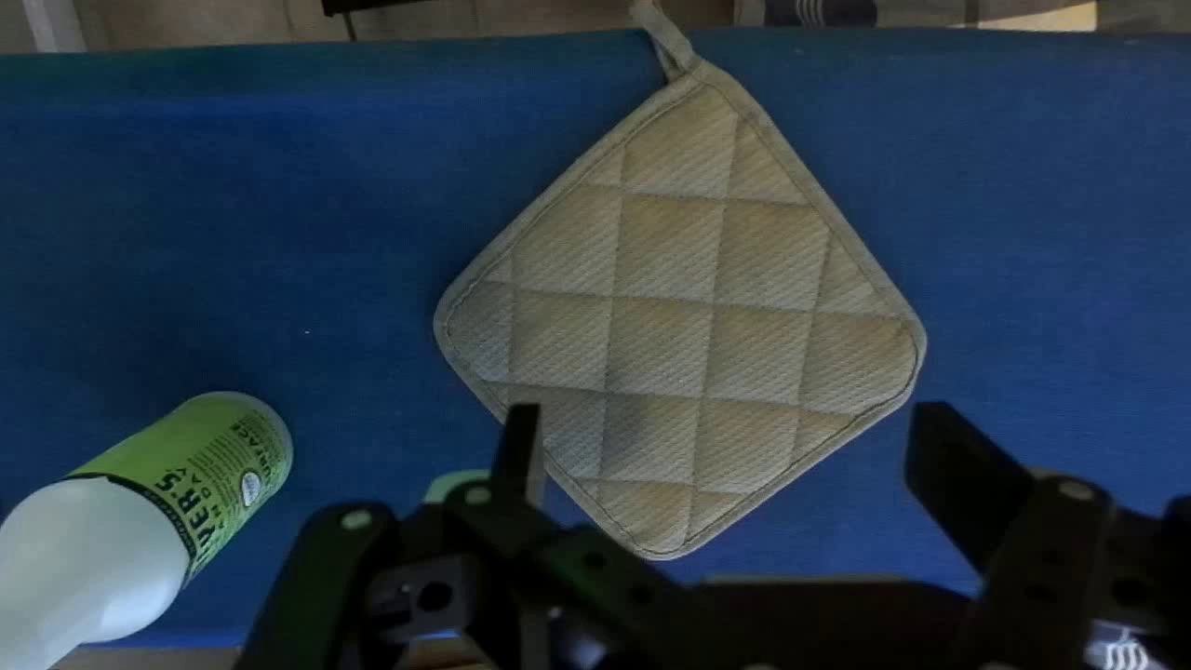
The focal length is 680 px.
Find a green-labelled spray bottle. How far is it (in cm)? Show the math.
Position in the image: (153, 512)
Edge pixels: (91, 460), (173, 598)
Apparent size = sqrt((173 - 91)**2 + (598 - 460)**2) = 161 px
True size ~ 6.6 cm
Depth = focal length * true size / apparent size = 680 * 6.6 / 161 = 27.9 cm
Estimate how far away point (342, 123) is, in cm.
34.1
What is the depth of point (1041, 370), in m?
0.379
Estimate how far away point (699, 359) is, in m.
0.379
